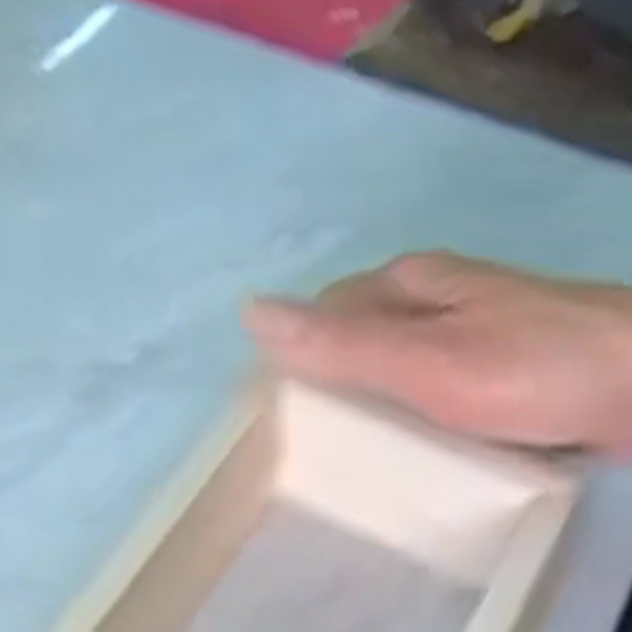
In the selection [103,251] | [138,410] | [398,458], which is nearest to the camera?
[398,458]

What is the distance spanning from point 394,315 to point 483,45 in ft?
0.913

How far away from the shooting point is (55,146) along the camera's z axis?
53.9 centimetres

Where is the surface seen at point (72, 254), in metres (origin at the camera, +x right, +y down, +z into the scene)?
(-0.092, -0.023, 0.495)

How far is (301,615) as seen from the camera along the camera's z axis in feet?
1.307

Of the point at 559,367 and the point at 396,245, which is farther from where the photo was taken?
the point at 396,245

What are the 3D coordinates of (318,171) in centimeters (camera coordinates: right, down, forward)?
(0.1, -5.9, 53.0)

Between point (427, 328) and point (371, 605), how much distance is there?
0.312 feet

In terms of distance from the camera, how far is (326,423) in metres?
0.386

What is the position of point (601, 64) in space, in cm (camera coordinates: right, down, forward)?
(13.5, -11.9, 61.2)

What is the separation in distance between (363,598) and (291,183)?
189 millimetres

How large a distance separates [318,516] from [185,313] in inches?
4.16

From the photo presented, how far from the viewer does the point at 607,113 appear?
61.3 centimetres

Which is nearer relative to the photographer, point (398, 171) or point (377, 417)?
point (377, 417)

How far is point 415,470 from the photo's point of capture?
0.378 metres

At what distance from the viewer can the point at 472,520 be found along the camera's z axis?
14.95 inches

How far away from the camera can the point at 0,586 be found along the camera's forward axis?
1.308 ft

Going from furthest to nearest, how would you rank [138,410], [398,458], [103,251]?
[103,251] → [138,410] → [398,458]

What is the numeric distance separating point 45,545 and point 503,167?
9.76 inches

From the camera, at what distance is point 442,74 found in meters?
0.644

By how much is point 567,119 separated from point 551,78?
2.1cm

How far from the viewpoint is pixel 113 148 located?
53.4 centimetres
